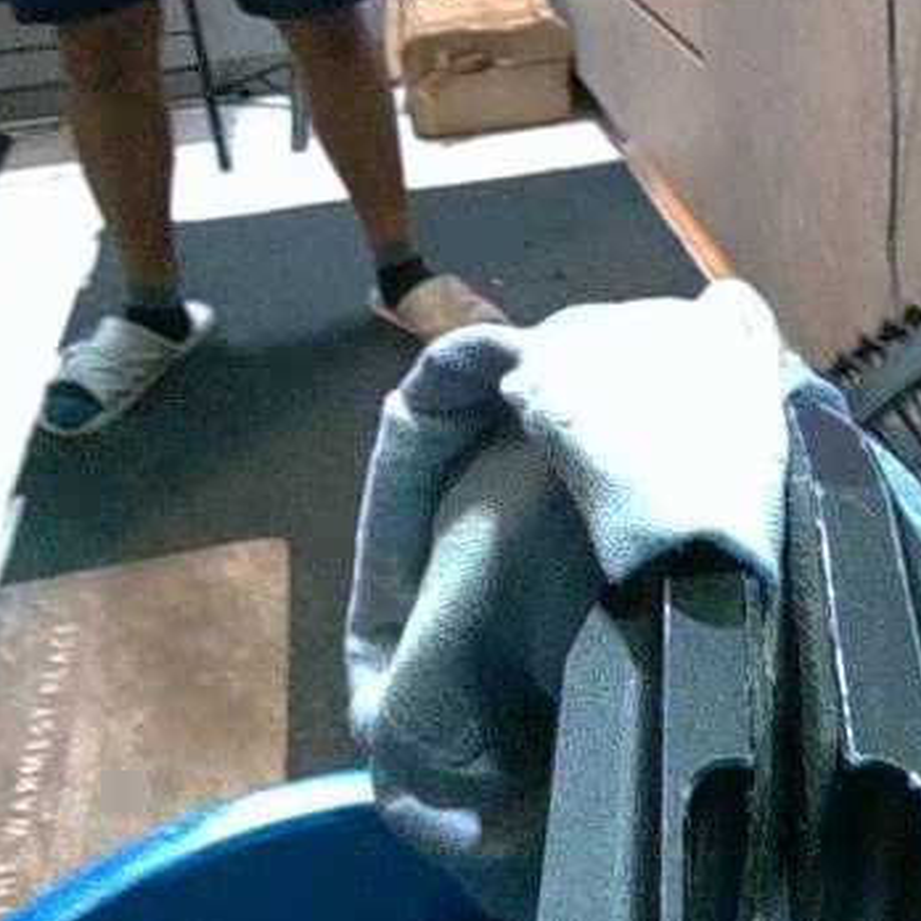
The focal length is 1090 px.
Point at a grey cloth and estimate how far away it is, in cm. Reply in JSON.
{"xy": [551, 456], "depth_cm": 8.7}
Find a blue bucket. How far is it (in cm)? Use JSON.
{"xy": [295, 861], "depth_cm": 32.2}
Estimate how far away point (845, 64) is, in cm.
100.8
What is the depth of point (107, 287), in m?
1.520
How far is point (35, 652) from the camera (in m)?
0.997
